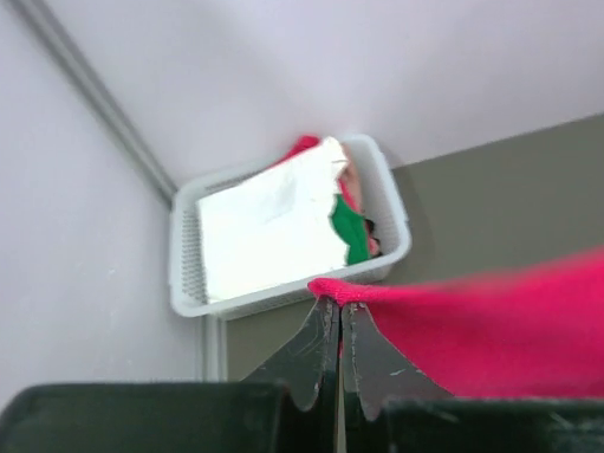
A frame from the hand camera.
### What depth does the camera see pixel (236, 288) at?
I'd estimate 0.683 meters.

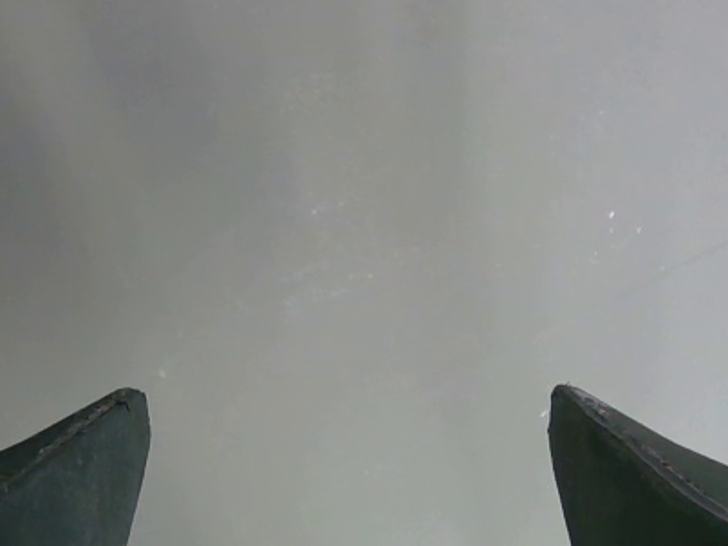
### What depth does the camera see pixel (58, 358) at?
I'd estimate 0.199 meters.

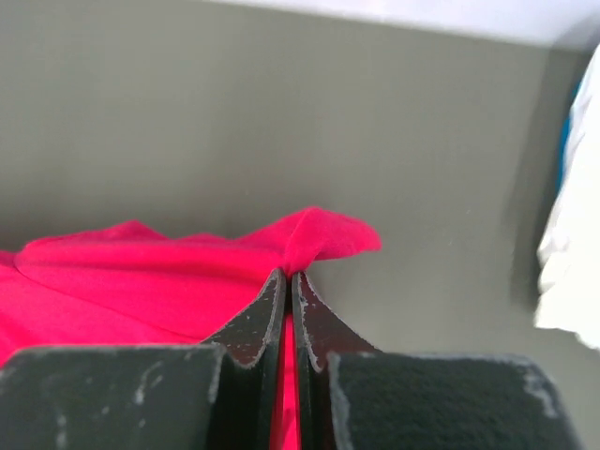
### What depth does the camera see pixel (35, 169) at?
I'd estimate 0.320 meters.

